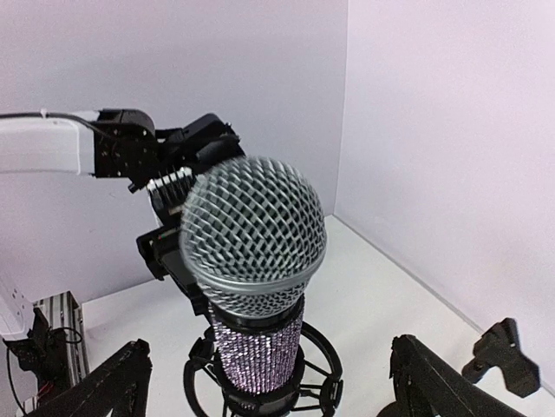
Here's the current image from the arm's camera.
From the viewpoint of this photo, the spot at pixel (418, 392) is 74 mm away.
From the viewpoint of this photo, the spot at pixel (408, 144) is 584 mm away.
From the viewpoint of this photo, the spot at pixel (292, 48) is 572 mm away.
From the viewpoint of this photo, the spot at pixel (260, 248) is 89 mm away.
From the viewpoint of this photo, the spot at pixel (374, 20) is 538 mm away.
